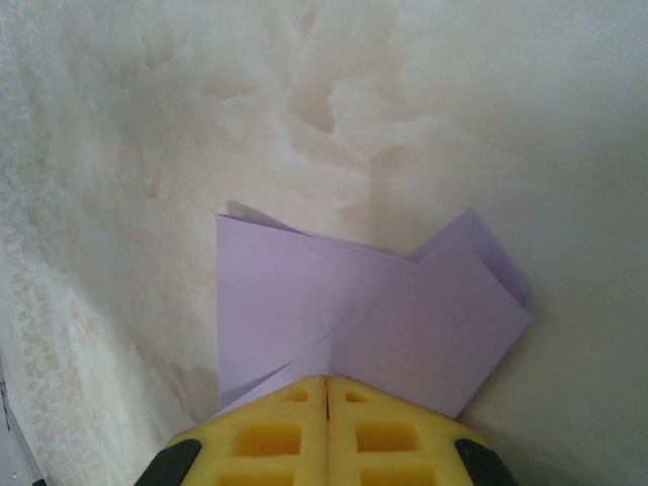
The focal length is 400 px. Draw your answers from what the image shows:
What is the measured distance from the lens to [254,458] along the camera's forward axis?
5.9cm

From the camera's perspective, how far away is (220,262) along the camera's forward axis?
12.0cm

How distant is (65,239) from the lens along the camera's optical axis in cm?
23.3

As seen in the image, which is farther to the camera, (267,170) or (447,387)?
(267,170)

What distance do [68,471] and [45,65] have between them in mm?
323

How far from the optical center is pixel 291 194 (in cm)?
9.5

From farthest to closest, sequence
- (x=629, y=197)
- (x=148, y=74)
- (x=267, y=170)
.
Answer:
(x=148, y=74) > (x=267, y=170) > (x=629, y=197)

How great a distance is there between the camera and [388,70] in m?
0.072

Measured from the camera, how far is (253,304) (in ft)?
0.374

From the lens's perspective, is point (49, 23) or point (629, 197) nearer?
point (629, 197)

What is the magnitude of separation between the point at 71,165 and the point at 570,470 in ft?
0.769

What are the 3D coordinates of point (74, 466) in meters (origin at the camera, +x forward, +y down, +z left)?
(0.317, 0.176, 0.201)

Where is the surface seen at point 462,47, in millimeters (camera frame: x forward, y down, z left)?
(62, -32, -22)

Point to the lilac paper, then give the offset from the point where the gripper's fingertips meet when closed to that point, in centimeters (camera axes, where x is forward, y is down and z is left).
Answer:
(344, 304), offset (-0.3, -2.3, -0.4)

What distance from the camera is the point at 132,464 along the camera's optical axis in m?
0.213

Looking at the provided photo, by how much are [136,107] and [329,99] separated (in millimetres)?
94

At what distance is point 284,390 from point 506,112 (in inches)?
2.58

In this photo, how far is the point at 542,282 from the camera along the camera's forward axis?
0.060 meters
